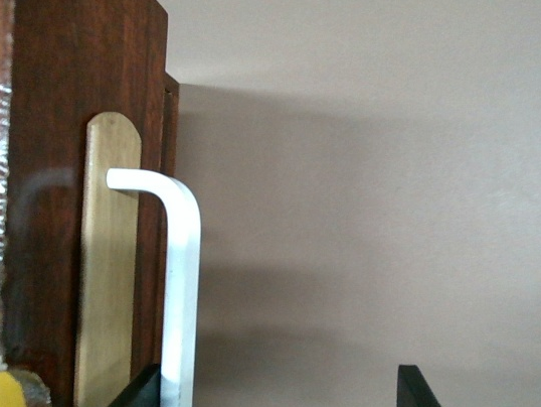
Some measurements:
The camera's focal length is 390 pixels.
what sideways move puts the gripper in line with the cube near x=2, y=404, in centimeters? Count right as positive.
-8.7
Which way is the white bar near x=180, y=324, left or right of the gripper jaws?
left
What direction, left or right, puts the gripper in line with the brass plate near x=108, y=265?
left
